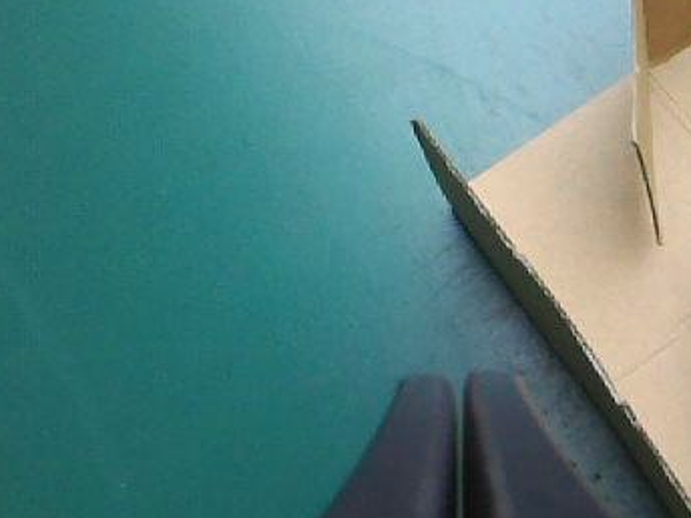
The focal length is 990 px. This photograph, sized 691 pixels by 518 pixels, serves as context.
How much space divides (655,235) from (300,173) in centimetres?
15.8

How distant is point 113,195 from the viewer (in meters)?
0.465

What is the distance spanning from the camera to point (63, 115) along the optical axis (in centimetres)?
48.3

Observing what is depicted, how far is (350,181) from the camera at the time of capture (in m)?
0.439

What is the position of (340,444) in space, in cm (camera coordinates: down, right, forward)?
(7.5, -0.1, 41.4)

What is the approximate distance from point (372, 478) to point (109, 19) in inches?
17.22

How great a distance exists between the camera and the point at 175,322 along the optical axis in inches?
17.40

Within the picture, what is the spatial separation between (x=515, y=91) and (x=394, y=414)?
0.346m

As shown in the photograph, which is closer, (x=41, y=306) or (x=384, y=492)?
(x=384, y=492)

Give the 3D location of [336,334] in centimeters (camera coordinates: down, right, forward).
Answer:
(3.2, -0.3, 42.4)

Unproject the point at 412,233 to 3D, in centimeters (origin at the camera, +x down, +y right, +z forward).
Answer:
(-1.1, 2.9, 42.6)

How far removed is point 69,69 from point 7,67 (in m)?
0.032

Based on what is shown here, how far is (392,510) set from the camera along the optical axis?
0.087 m

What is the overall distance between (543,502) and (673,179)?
1.116ft

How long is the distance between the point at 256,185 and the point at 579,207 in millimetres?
144

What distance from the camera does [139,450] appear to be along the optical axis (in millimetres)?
431

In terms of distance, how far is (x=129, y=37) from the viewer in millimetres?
486

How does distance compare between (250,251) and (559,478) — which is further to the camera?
(250,251)

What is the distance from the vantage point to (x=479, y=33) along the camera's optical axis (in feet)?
1.455

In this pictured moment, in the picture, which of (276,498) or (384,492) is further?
(276,498)

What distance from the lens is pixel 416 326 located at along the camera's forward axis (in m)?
0.416
